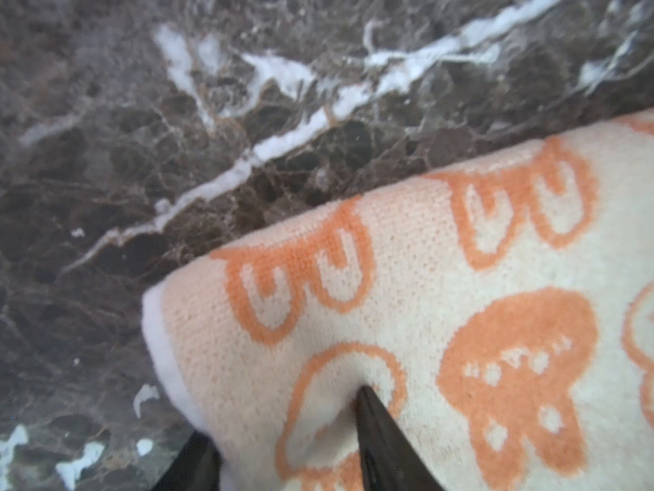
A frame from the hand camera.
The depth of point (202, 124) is 8 centimeters.
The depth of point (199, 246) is 8 centimeters.
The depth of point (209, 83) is 7 centimeters.
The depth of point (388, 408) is 9 centimeters.
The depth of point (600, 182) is 9 centimeters.
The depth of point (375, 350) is 8 centimeters.
